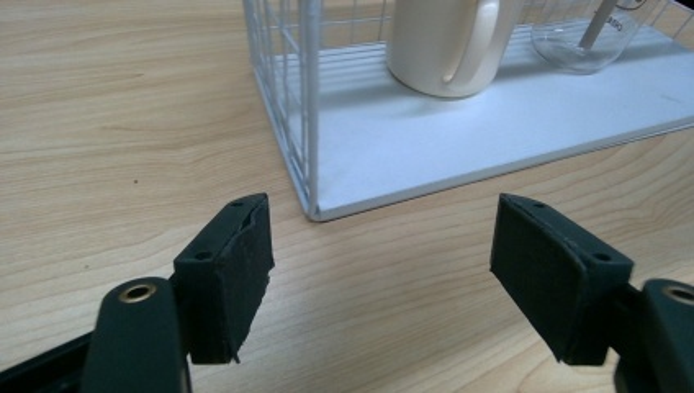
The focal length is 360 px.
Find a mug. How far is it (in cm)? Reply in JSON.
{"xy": [446, 45], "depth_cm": 21.9}
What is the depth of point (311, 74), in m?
0.132
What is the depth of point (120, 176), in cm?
21.0
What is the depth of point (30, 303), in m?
0.161
